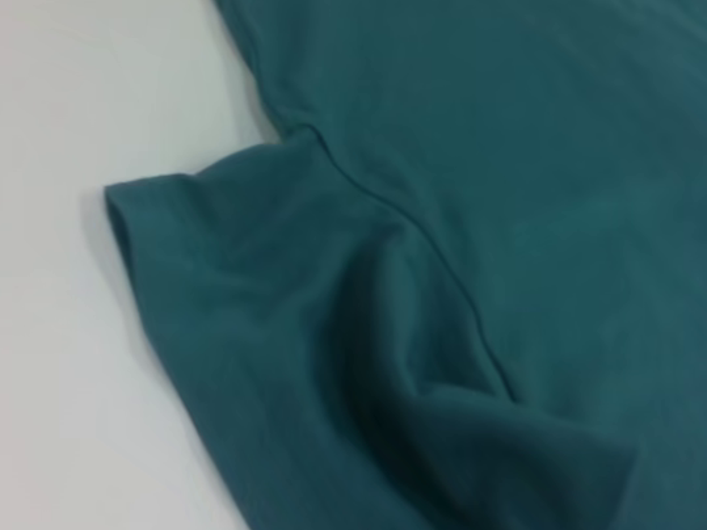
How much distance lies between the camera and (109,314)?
239 millimetres

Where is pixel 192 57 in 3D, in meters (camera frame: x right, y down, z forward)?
(-0.065, -0.084, 0.323)

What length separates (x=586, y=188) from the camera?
352 mm

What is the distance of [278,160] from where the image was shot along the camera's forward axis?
29.8 centimetres

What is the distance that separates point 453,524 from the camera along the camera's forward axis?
236 mm

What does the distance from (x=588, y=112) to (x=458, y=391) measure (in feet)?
0.672

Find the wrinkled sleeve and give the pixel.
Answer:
(323, 329)

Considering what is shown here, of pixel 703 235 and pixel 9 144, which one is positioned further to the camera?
pixel 703 235

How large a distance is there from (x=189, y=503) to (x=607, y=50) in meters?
0.338

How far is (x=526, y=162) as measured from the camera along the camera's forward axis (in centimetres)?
35.0

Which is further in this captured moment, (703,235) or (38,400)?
(703,235)

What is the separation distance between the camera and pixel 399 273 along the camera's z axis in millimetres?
280

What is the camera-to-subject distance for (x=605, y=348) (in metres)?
0.294

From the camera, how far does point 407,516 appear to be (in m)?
0.231

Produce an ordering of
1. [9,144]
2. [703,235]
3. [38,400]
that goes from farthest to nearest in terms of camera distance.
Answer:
[703,235]
[9,144]
[38,400]

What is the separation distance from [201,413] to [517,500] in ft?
0.311

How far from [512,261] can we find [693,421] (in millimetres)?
84

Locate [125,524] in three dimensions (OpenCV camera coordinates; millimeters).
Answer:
(-58, 66, 205)
